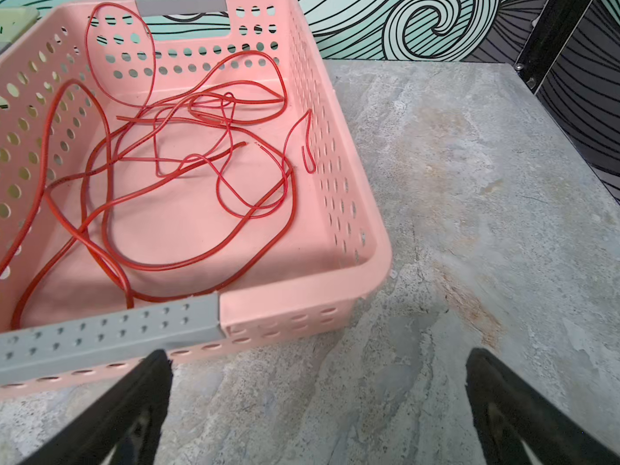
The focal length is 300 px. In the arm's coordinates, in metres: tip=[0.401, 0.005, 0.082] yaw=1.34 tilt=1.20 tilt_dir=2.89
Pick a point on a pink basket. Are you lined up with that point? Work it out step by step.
Pink basket: at (295, 294)
Going straight down, the gripper lands at: (309, 412)
Error right in the image ≈ -0.008 m
Error up in the image ≈ 0.024 m
Image right, in the arm's axes = (cos(yaw), sin(yaw)) = (cos(1.34), sin(1.34)) = (0.229, 0.973)
Image up, in the arm's axes = (-sin(yaw), cos(yaw)) = (-0.973, 0.229)
Move = error right · image right + error up · image up = -0.008 · (0.229, 0.973) + 0.024 · (-0.973, 0.229) = (-0.025, -0.002) m
New position = tip + move = (0.401, 0.005) + (-0.025, -0.002) = (0.376, 0.003) m
Length of the move = √((-0.025)² + (-0.002)²) = 0.025 m
Lined up (within 0.02 m)? 0.025 ≥ 0.02, so no
